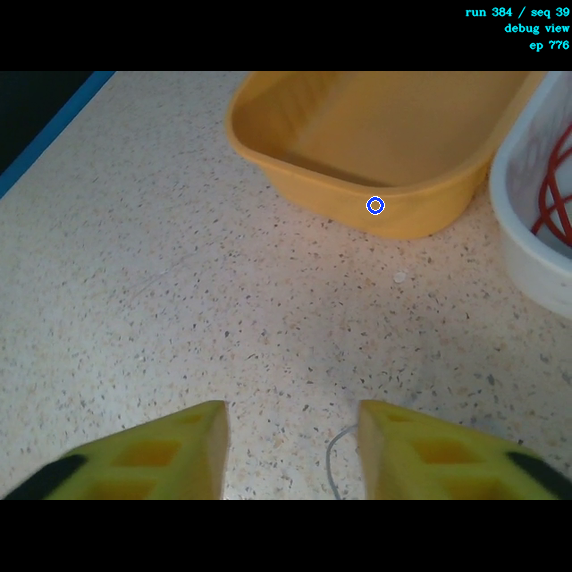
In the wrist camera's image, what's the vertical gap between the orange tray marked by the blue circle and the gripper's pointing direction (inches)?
1.3 inches up
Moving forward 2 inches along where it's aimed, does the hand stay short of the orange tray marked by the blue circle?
yes
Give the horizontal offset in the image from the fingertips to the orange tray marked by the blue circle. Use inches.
1.6 inches right
